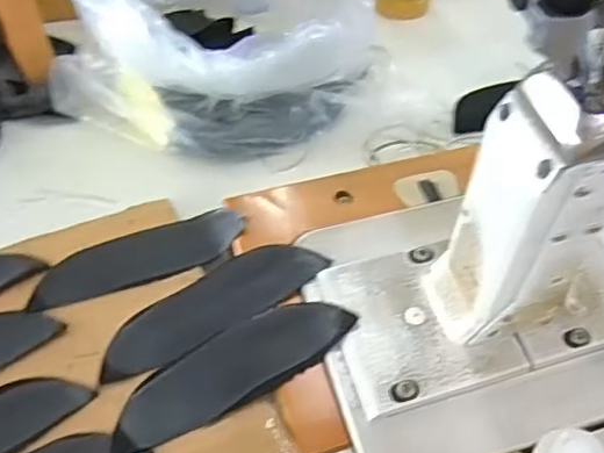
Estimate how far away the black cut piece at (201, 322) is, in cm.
41.4
